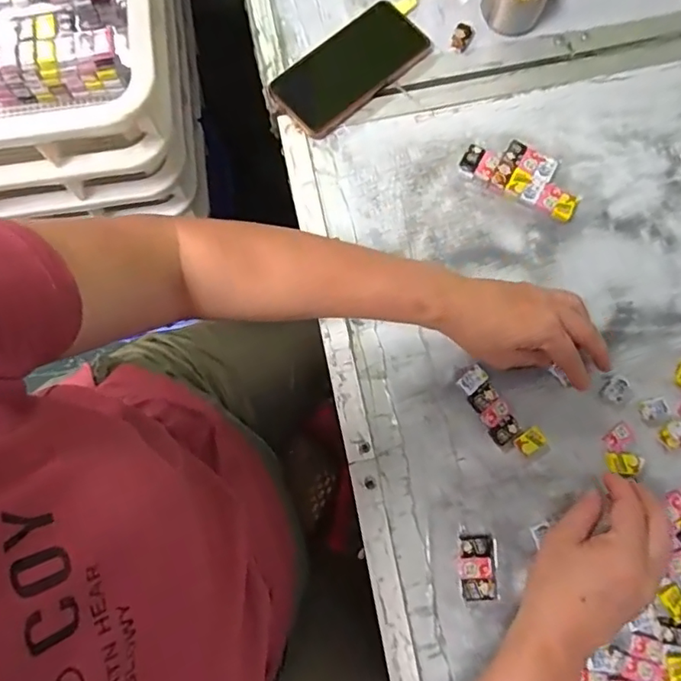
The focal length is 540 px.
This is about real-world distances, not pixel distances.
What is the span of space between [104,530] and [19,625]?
0.159 ft

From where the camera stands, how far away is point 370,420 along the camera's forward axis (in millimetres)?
494

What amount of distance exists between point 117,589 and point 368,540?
0.269m

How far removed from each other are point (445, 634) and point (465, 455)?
0.148 m

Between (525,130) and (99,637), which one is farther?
(525,130)

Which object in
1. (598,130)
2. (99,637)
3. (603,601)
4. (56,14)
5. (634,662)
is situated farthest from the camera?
(598,130)

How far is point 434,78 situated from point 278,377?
357 mm

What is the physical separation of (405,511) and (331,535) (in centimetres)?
18.7

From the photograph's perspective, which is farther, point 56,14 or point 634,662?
point 56,14

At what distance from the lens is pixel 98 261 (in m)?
0.321

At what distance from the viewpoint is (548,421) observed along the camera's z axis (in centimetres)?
49.1

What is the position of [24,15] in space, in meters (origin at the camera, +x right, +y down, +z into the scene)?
(-0.289, -0.298, 0.490)

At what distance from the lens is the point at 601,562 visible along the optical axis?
377mm

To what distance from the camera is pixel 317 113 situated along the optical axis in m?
0.545

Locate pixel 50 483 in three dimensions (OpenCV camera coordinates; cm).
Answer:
(-12.6, 6.2, 23.8)

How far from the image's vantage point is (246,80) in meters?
1.137

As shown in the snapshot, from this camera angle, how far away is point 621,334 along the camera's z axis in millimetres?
502

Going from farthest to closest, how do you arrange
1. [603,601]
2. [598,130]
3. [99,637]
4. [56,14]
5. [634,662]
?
[598,130], [56,14], [634,662], [603,601], [99,637]

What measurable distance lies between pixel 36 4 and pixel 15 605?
521mm

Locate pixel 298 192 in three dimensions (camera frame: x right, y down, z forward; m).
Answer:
(-0.042, -0.150, 0.540)

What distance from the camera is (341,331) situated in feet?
1.674

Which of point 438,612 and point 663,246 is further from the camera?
point 663,246

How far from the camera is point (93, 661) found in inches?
8.85
